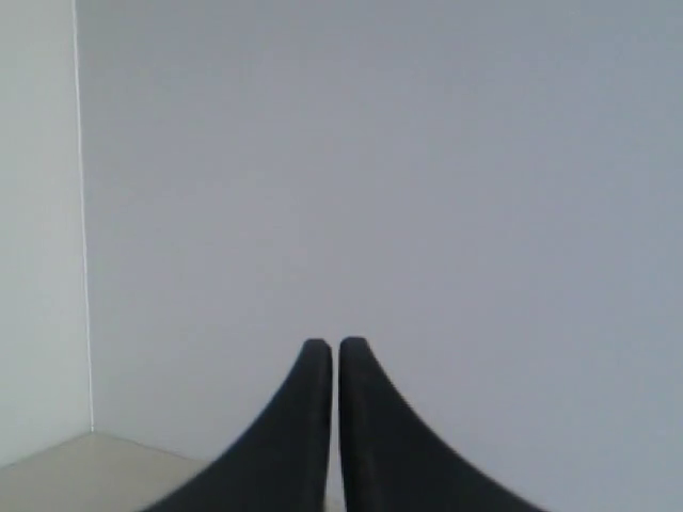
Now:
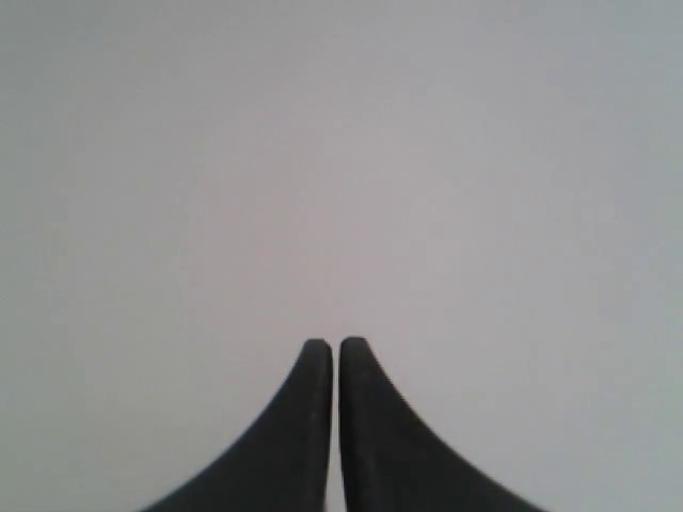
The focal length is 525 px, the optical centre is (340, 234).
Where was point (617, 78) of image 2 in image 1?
out of view
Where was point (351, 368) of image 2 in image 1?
on the gripper
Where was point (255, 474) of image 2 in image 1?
on the gripper
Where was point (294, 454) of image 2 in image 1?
on the gripper
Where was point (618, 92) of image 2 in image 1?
out of view
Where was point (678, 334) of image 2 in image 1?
out of view
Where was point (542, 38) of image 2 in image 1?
out of view
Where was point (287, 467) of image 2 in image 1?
on the gripper
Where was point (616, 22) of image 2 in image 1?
out of view
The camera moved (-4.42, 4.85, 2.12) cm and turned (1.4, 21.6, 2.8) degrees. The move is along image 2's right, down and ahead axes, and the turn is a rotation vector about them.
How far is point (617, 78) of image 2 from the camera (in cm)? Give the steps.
Match in image 1: out of view, so can't triangulate
Estimated depth ≈ 57.4 cm
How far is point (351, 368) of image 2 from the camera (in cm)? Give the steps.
Match in image 1: it moves with the camera, so can't triangulate
Estimated depth ≈ 10.3 cm
